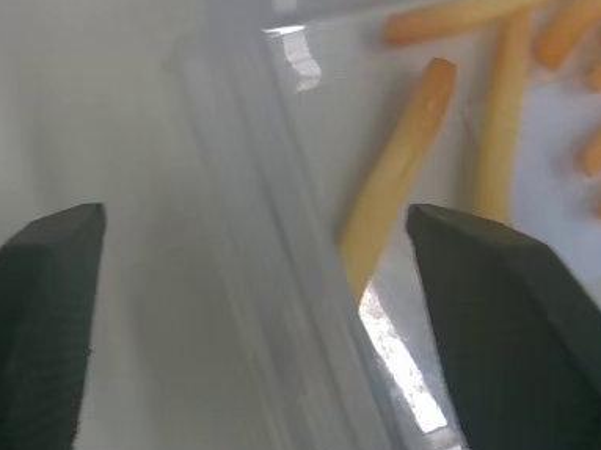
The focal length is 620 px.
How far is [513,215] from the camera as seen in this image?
0.152m

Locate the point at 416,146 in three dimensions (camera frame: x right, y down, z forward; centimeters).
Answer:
(2.6, -1.8, 14.7)

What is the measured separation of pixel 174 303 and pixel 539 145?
9.6 centimetres

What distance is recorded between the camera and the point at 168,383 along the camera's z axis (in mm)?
125

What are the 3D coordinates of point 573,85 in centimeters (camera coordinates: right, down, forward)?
(6.8, -3.6, 16.2)

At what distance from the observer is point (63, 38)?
0.141 metres

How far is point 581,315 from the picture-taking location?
0.227 feet

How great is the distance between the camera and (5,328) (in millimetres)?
63

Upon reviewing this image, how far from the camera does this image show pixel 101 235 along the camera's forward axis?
3.86 inches

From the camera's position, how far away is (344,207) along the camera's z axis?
0.470 ft

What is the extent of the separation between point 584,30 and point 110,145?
0.122 m

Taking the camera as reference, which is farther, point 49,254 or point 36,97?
point 36,97

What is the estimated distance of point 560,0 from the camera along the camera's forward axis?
0.165 metres

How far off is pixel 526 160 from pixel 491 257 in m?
0.086

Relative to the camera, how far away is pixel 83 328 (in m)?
0.087

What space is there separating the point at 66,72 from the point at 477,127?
0.330 feet

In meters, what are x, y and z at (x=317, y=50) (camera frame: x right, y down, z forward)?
(0.004, -0.043, 0.152)

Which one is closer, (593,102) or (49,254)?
(49,254)

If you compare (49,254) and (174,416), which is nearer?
(49,254)

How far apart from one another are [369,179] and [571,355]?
0.083 meters

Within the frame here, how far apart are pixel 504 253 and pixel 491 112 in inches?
3.35
